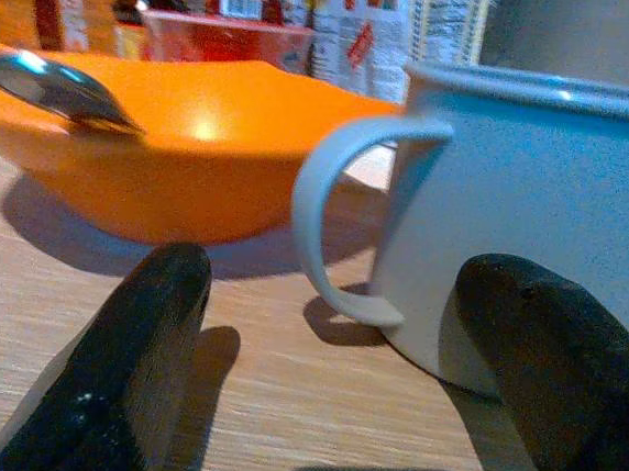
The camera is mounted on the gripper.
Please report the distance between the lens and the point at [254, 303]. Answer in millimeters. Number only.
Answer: 148
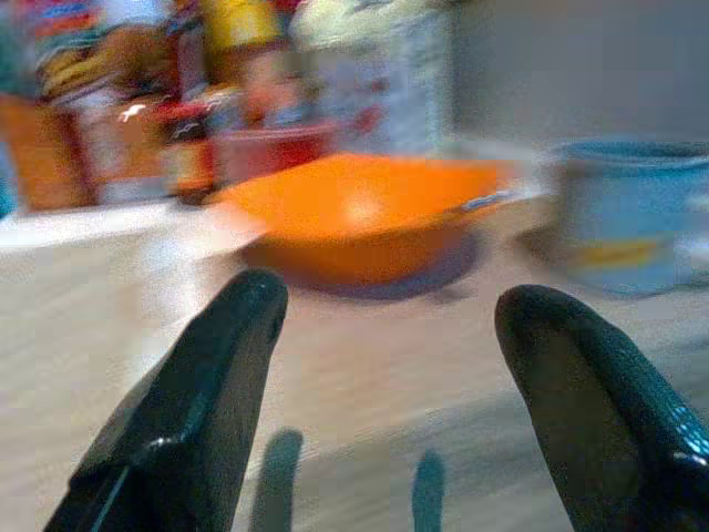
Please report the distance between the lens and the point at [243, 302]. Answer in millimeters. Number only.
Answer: 85
